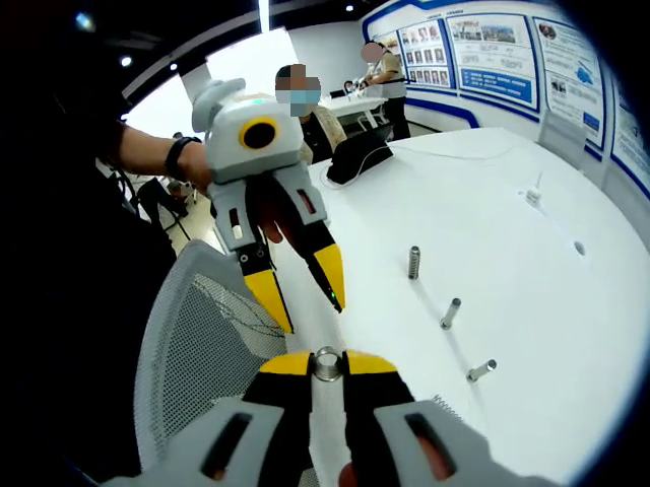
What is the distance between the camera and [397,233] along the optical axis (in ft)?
1.204

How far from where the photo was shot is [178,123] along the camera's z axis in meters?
2.746

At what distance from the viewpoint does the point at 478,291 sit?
247mm

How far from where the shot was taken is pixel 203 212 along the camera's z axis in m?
2.693

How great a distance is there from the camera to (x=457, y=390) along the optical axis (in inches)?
6.79

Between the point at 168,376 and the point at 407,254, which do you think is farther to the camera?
the point at 407,254

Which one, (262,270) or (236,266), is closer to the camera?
(262,270)

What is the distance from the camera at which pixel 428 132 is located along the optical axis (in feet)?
8.728

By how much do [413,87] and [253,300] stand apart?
378.0 cm

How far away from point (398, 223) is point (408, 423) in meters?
0.372

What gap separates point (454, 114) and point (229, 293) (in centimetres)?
318.3

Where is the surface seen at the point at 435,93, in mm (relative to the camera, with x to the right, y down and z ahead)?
(1515, -2263, 2151)

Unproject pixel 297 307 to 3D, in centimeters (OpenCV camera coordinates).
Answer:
(-4.8, 8.5, 31.2)

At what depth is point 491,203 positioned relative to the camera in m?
0.356

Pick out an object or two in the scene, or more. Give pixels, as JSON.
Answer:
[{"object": "ring", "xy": [325, 363]}]

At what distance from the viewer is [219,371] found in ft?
0.709

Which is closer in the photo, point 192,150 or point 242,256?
point 242,256

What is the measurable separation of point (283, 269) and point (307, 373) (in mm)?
307
